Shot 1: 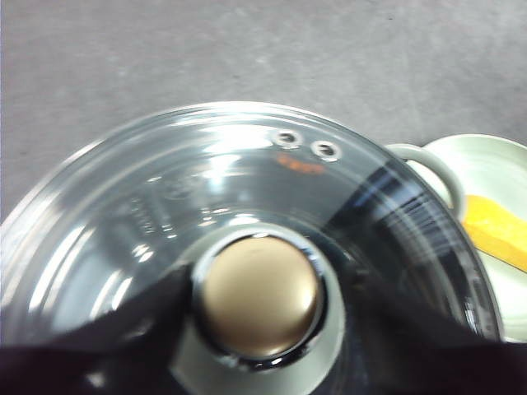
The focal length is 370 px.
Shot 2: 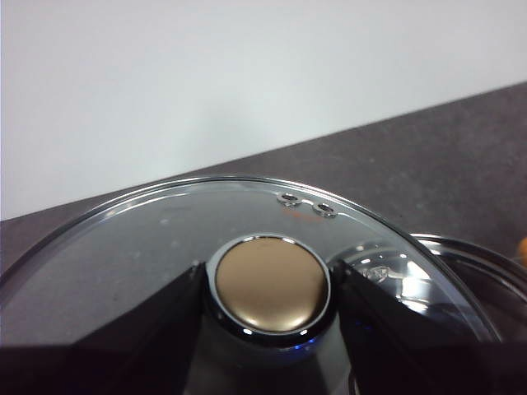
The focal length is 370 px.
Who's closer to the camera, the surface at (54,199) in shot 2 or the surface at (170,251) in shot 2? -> The surface at (170,251) in shot 2
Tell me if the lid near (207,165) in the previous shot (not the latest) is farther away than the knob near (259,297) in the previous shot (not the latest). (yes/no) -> Yes
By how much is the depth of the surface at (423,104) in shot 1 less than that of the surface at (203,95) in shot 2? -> 27.5cm
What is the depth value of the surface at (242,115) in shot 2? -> 75.6cm
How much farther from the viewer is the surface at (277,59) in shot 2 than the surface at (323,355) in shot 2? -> 56.7cm
